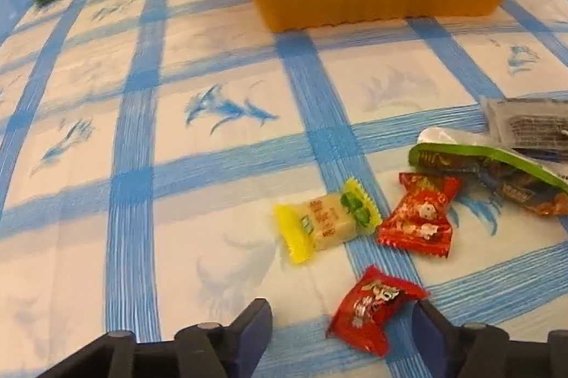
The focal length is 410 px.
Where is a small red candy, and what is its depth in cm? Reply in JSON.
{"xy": [374, 309], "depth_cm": 15.8}
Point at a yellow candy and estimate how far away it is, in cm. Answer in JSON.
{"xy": [322, 219], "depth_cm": 18.7}
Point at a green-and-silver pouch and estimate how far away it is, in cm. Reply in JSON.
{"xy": [508, 178], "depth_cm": 19.5}
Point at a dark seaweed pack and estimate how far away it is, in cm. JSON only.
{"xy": [543, 127], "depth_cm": 21.7}
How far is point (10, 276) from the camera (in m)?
0.172
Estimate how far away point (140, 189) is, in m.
0.210
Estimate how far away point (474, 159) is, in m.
0.192
